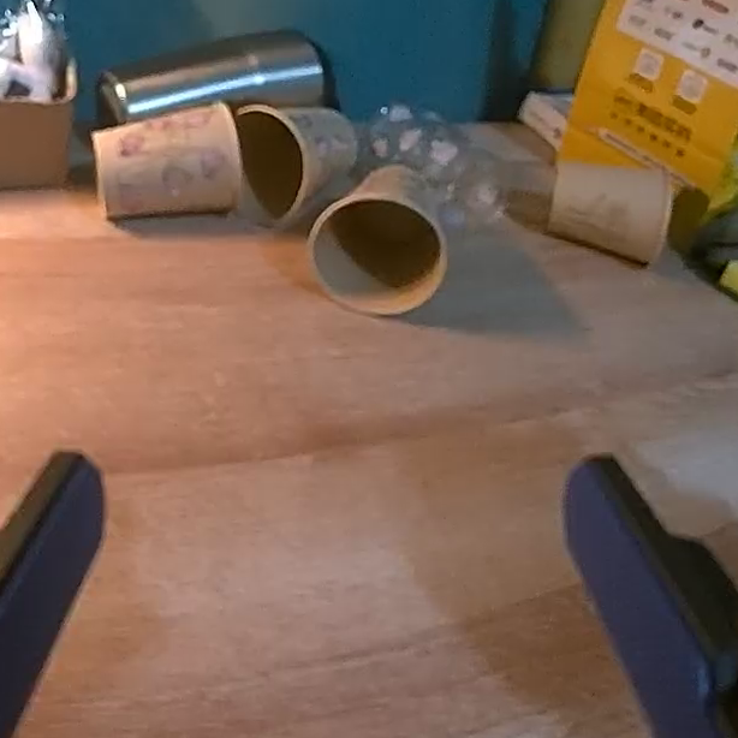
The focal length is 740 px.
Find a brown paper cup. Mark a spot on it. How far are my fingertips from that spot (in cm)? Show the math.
Where the fingertips would meet: at (327, 473), depth ≈ 13.1 cm
Brown paper cup: at (375, 240), depth ≈ 46.2 cm
Forward = object depth − fingertip depth = 46.2 − 13.1 = 33.1 cm
Right of the fingertips ≈ 2.9 cm
Down from the fingertips ≈ -6.0 cm
Total distance = √(forward² + right² + down²) = √(33.1² + 2.9² + (-6.0)²) = 33.8 cm
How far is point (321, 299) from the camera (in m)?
0.44
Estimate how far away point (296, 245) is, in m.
0.48
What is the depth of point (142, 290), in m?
0.41
